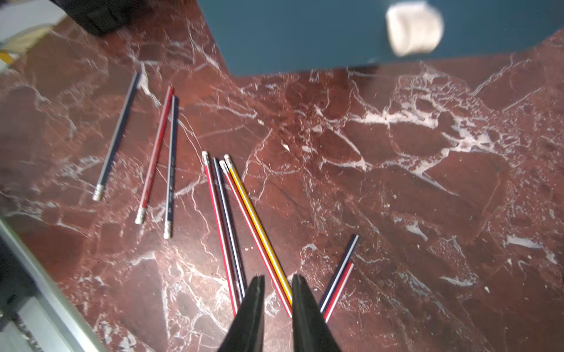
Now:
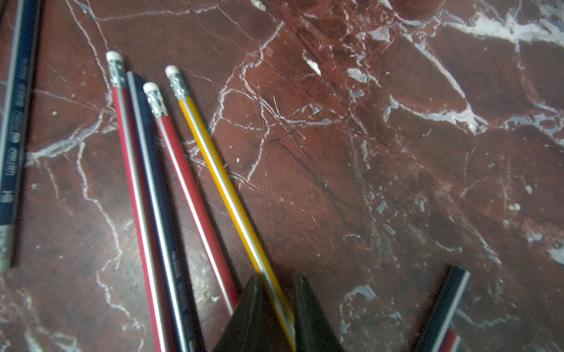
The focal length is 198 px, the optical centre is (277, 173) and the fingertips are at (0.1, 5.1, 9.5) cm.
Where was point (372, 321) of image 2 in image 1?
[315, 259]
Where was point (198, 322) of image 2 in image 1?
[241, 257]
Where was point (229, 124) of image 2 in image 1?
[250, 176]
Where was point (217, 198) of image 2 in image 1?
[245, 207]
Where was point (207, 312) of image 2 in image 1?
[244, 254]
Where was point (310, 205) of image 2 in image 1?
[286, 209]
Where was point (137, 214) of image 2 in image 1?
[216, 215]
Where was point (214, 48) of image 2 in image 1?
[243, 144]
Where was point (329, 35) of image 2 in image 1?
[292, 132]
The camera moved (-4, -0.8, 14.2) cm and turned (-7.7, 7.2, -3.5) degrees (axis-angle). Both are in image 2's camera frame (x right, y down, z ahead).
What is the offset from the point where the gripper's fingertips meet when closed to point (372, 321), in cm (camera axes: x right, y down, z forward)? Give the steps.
Match in image 1: (315, 259)
Lens distortion: small
With the camera's turn undone = (315, 259) rotated by (7.7, -7.2, 3.5) degrees = (284, 229)
Disparity in y = 229 - 321 = -92 px
Pixels from centre = 229 - 173 = 56 px
Depth = (focal length × move down - pixels from centre × move ahead) / disparity = (198 × (-0.8) - 56 × 14.2) / (-92) = (-158.4 - 795.2) / (-92) = -953.6 / (-92) = 10.4 cm
Right of the camera ≈ 5.0 cm
Down from the camera ≈ 7.3 cm
From the fingertips = (right, down, depth) - fingertips = (5.0, 7.3, 10.4) - (0.1, 5.1, 9.5) = (4.9, 2.2, 0.9) cm
Would the fingertips close on that exact spot? no
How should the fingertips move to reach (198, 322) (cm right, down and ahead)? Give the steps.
Match in image 1: (241, 257)
Lens distortion: small
With the camera's turn undone = (241, 257) rotated by (7.7, -7.2, 3.5) degrees = (213, 226)
Disparity in y = 226 - 322 = -96 px
Pixels from centre = 226 - 173 = 53 px
Depth = (focal length × move down - pixels from centre × move ahead) / disparity = (198 × (-0.8) - 53 × 14.2) / (-96) = (-158.4 - 752.6) / (-96) = -911 / (-96) = 9.5 cm
Right of the camera ≈ -3.8 cm
Down from the camera ≈ 6.7 cm
From the fingertips = (right, down, depth) - fingertips = (-3.8, 6.7, 9.5) - (0.1, 5.1, 9.5) = (-3.9, 1.6, 0.0) cm
Would the fingertips close on that exact spot? maybe
